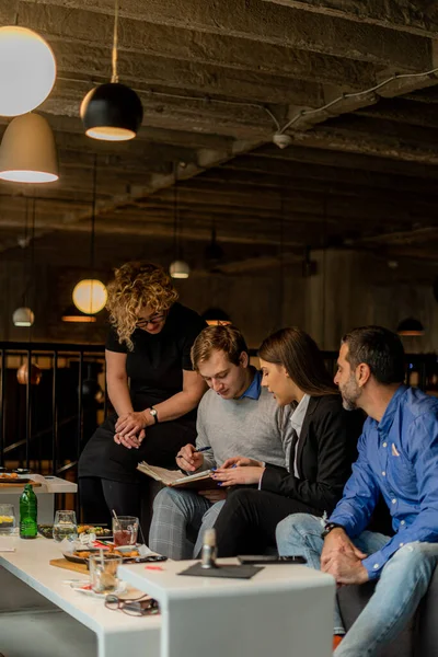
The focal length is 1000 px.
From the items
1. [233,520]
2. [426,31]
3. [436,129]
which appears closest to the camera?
[233,520]

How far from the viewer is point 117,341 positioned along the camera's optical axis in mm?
4945

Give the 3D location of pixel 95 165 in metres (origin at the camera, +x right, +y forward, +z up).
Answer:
(-1.11, 9.00, 1.46)

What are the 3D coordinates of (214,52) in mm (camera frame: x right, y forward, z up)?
(-27, 5578, 1541)

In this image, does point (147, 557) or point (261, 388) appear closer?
point (147, 557)

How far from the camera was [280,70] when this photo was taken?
5805 millimetres

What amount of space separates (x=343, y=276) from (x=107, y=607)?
12.8 meters

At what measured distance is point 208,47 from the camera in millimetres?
5555

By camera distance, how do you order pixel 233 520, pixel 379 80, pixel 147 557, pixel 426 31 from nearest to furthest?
pixel 147 557 → pixel 233 520 → pixel 426 31 → pixel 379 80

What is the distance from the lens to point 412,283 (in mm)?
15844

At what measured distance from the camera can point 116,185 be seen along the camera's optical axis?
10305 mm

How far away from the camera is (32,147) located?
14.6ft

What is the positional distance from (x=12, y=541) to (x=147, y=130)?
187 inches

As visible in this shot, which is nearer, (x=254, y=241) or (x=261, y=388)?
(x=261, y=388)

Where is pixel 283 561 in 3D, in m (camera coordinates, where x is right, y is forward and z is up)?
(0.17, 2.62, -0.61)

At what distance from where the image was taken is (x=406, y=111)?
7004 mm

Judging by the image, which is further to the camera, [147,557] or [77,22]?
[77,22]

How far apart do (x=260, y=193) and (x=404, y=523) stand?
7.37m

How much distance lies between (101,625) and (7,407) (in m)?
11.5

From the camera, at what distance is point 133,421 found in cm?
477

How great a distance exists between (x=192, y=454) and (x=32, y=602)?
0.95 metres

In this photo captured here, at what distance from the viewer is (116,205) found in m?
10.9

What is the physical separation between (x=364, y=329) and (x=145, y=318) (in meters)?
1.42
